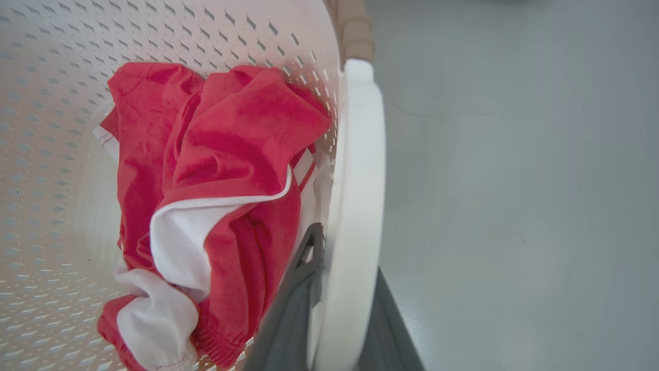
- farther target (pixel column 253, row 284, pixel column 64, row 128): pixel column 64, row 128
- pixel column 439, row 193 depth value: 21.5 cm
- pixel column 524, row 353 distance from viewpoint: 20.3 cm
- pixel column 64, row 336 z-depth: 16.2 cm
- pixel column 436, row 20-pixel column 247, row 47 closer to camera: pixel column 247, row 47
